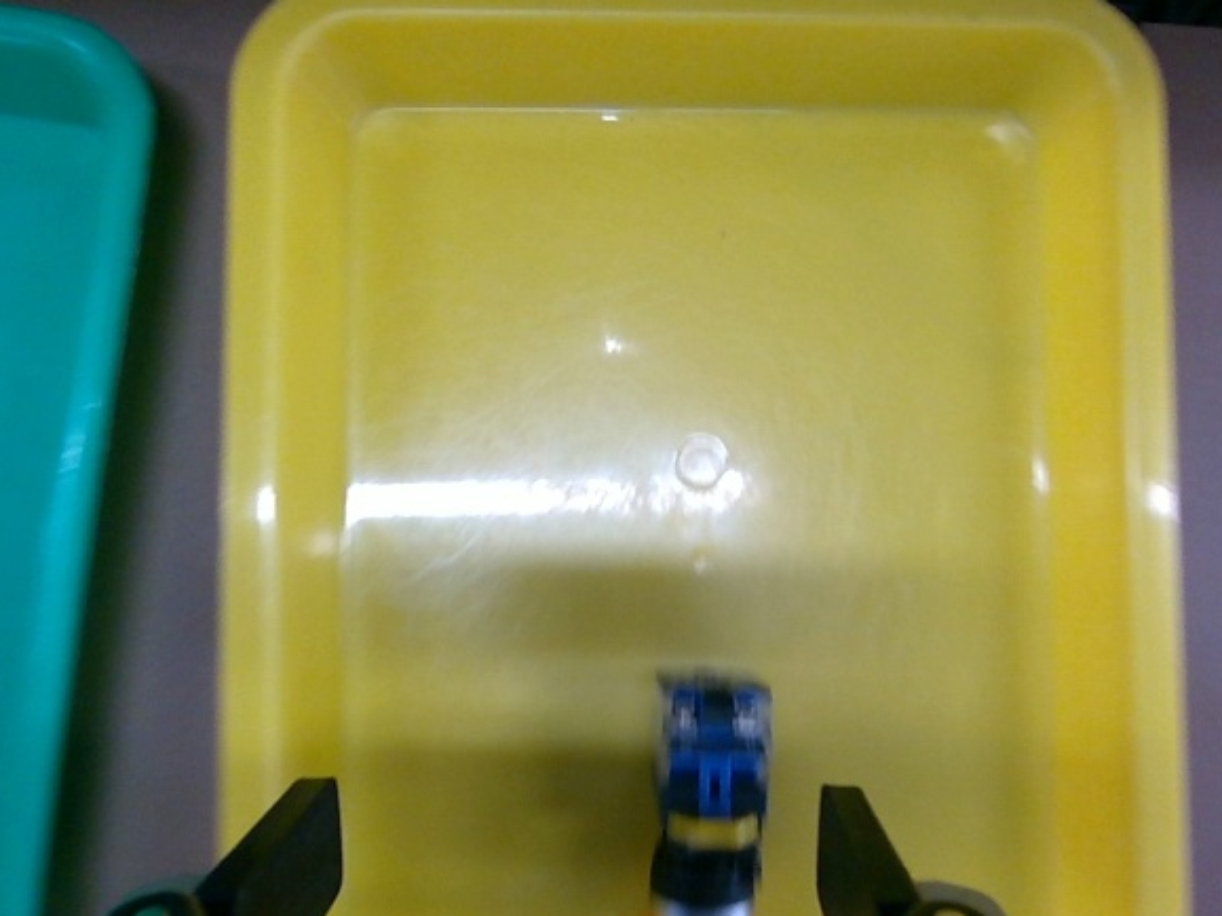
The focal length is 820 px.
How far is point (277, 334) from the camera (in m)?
0.22
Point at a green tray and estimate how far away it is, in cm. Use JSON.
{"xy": [26, 421], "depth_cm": 24.3}
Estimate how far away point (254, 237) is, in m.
0.22
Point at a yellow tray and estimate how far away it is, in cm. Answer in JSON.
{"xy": [699, 315], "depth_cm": 25.5}
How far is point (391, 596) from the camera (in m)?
0.25
